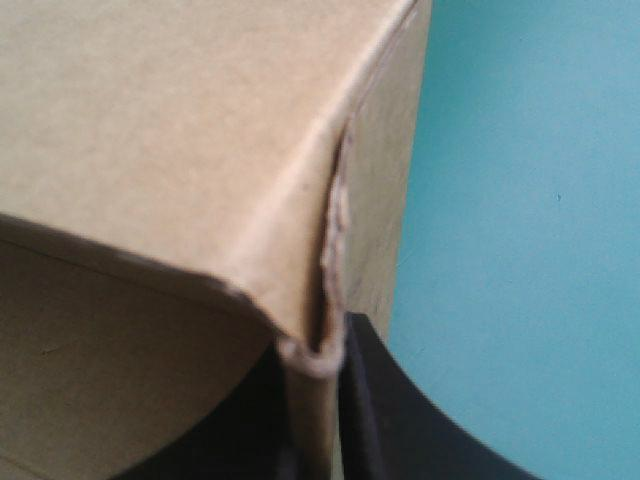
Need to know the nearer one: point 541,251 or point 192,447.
Point 192,447
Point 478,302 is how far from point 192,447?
8.6 inches
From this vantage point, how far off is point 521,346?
9.6 inches
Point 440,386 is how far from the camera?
9.4 inches
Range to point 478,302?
10.2 inches
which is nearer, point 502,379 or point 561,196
Point 502,379
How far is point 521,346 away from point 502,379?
0.8 inches
